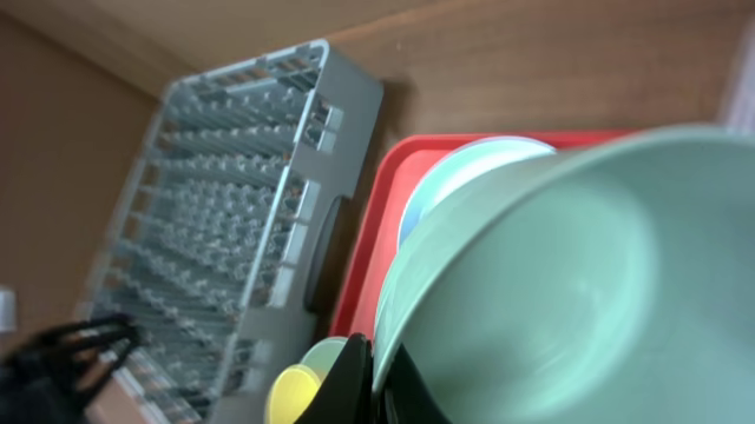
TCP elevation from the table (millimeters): 259
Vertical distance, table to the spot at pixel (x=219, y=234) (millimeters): 23
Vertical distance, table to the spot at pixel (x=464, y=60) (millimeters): 0
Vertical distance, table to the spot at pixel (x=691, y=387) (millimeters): 158
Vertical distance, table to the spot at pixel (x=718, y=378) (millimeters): 160
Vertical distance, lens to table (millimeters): 339
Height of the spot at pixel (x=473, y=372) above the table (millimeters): 191
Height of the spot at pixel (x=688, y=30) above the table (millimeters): 0
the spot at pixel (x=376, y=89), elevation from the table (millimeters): 15
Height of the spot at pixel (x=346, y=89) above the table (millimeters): 60
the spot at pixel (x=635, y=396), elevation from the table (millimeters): 160
